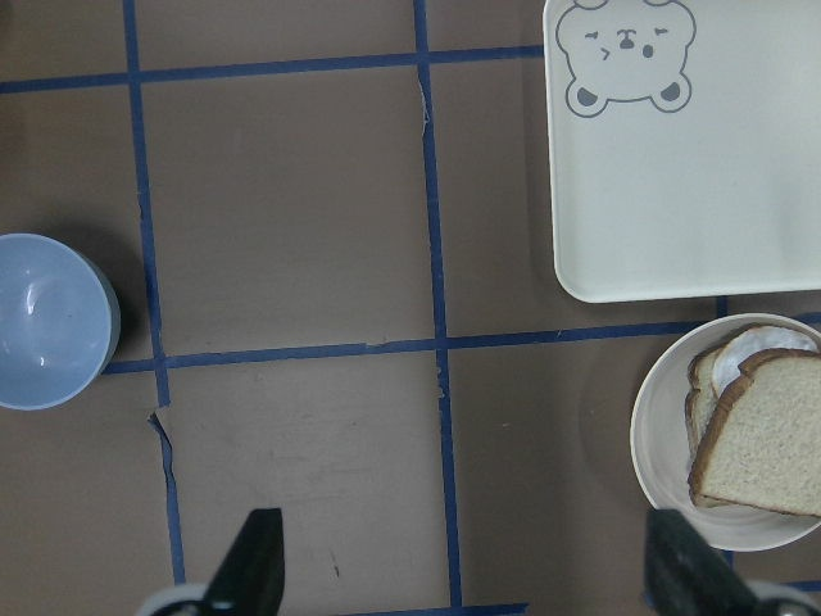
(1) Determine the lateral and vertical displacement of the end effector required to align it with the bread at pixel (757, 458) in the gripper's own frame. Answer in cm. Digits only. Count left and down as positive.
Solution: [-26.3, 9.8]
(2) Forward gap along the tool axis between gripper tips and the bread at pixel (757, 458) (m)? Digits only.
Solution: 0.312
